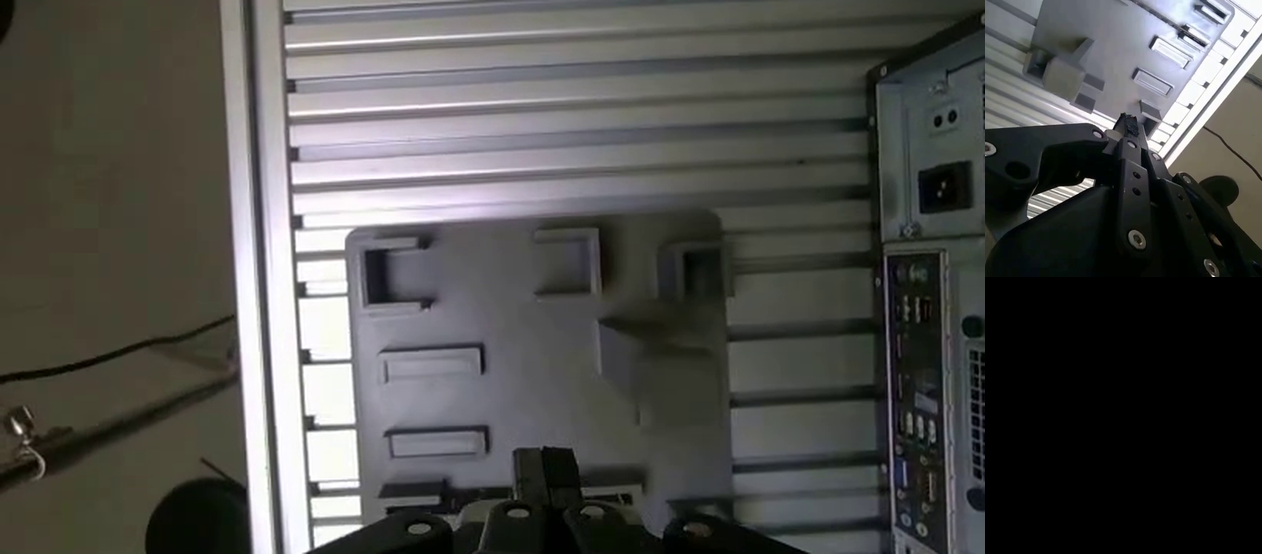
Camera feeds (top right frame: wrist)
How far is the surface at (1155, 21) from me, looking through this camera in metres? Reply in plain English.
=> 0.29 m.
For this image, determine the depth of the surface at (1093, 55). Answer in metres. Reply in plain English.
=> Its depth is about 0.31 m.
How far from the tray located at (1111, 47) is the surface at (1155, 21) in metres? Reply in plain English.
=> About 0.06 m.
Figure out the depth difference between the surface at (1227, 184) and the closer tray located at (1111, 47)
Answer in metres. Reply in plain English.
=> Around 1.20 m deeper.
